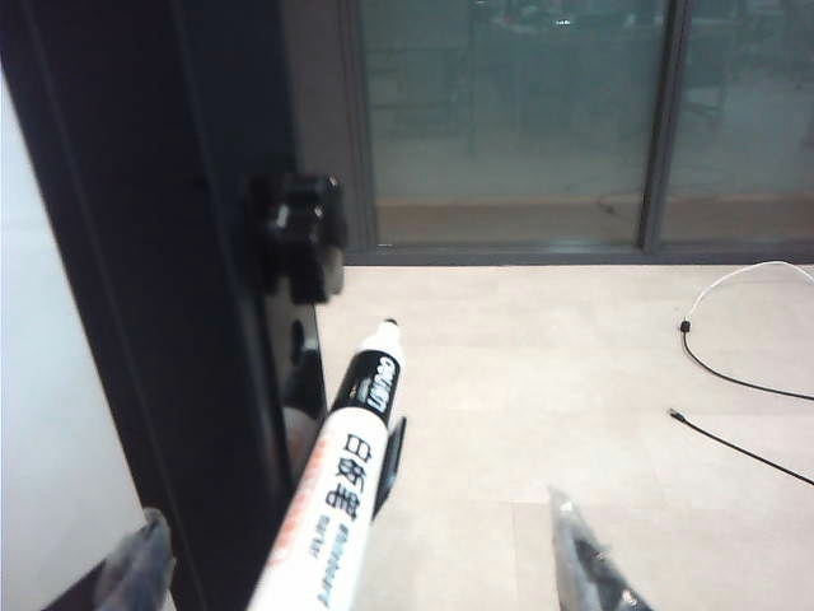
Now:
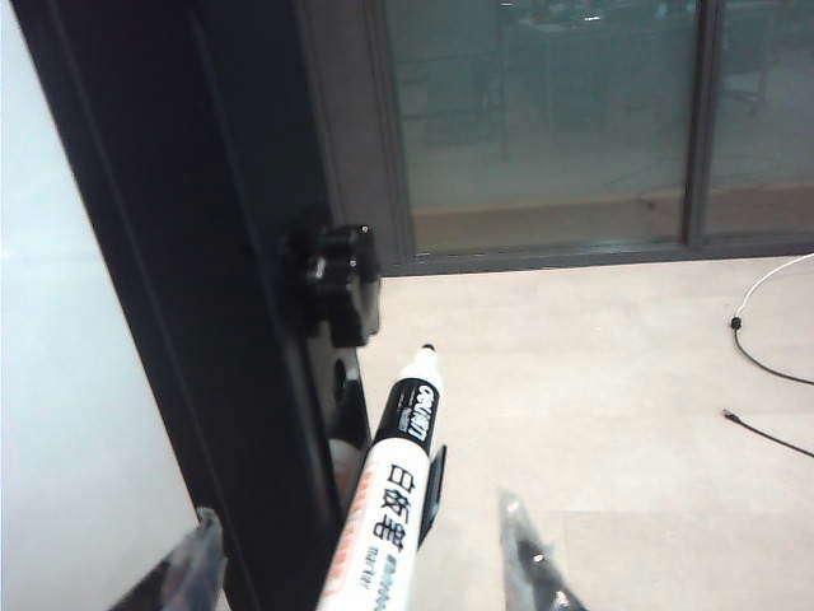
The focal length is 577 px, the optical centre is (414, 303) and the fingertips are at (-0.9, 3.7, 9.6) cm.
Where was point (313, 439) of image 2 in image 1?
[265, 404]
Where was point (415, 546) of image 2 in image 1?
[369, 516]
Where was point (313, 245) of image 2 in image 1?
[276, 193]
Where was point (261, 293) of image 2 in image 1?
[216, 237]
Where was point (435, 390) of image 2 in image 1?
[396, 363]
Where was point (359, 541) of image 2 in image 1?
[309, 510]
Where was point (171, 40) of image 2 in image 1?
out of view
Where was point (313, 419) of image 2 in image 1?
[267, 382]
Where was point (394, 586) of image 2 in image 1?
[345, 556]
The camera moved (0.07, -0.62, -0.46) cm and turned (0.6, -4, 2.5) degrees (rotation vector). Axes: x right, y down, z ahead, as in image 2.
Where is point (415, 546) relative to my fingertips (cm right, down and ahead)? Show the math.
Same point in image 1: (369, 516)
Lens distortion: small
Corrected for the turn = (369, 516) rotated by (-0.6, 4, -2.5) degrees = (419, 523)
Disparity in y = 523 - 546 = -23 px
Pixels from centre = 523 - 303 = 220 px
Depth = (focal length * move down - pixels from centre * move ahead) / disparity = (577 * (-0.62) - 220 * (-0.46)) / (-23) = (-357.74 - (-101.2)) / (-23) = -256.54 / (-23) = 11.2 cm
Right of the camera = (x - centre x) * depth / focal length = (415 - 414) * 11.2 / 577 = 0.0 cm
Down from the camera = (y - centre y) * depth / focal length = (546 - 303) * 11.2 / 577 = 4.7 cm
From the fingertips = (right, down, depth) - fingertips = (0.0, 4.7, 11.2) - (-0.9, 3.7, 9.6) = (0.9, 1.0, 1.6) cm
Is that point where the fingertips would close? maybe
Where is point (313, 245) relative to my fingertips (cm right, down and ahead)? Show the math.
Same point in image 1: (276, 193)
Lens distortion: small
Corrected for the turn = (276, 193) rotated by (-0.6, 4, -2.5) degrees = (314, 206)
Disparity in y = 206 - 245 = -39 px
Pixels from centre = 206 - 303 = -97 px
Depth = (focal length * move down - pixels from centre * move ahead) / disparity = (577 * (-0.62) - (-97) * (-0.46)) / (-39) = (-357.74 - 44.62) / (-39) = -402.36 / (-39) = 10.3 cm
Right of the camera = (x - centre x) * depth / focal length = (313 - 414) * 10.3 / 577 = -1.8 cm
Down from the camera = (y - centre y) * depth / focal length = (245 - 303) * 10.3 / 577 = -1.0 cm
From the fingertips = (right, down, depth) - fingertips = (-1.8, -1.0, 10.3) - (-0.9, 3.7, 9.6) = (-0.9, -4.7, 0.7) cm
Is that point where the fingertips would close? no
